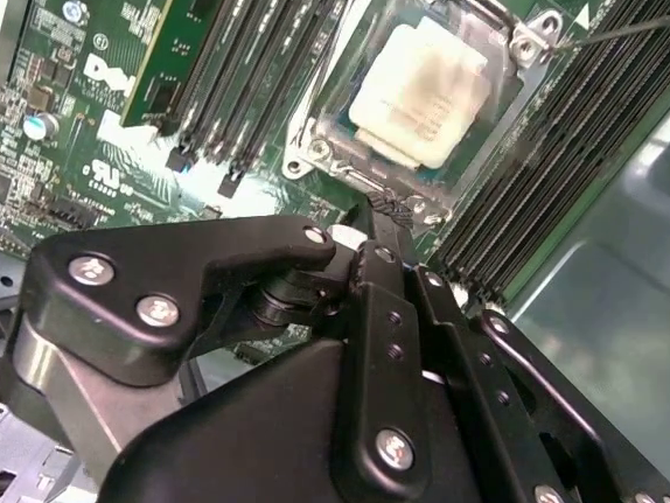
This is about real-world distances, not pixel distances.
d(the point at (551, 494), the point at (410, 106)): 13.7 centimetres
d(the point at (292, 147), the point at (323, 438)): 13.5 centimetres
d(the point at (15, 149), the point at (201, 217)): 7.5 centimetres
